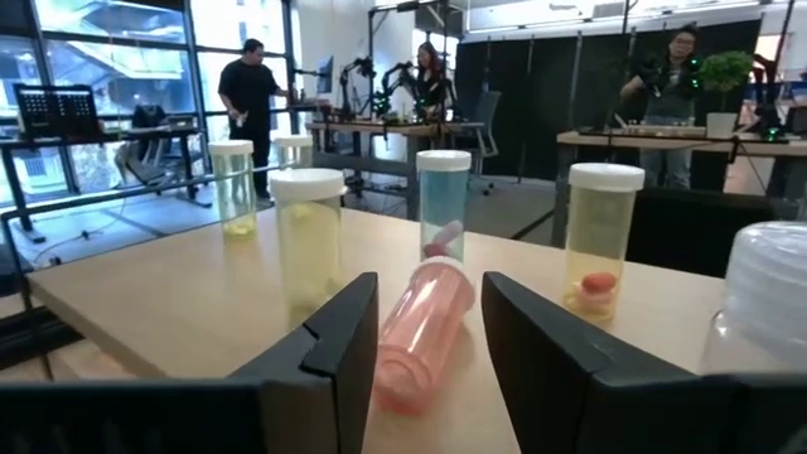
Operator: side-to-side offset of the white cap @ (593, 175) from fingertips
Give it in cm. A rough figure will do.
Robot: right by 6 centimeters
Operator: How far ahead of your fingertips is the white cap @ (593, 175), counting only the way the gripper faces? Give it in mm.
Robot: 56 millimeters
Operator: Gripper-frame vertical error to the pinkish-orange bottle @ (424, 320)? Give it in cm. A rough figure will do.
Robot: down by 2 centimeters
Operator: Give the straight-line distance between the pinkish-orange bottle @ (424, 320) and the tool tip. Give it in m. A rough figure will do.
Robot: 0.03 meters
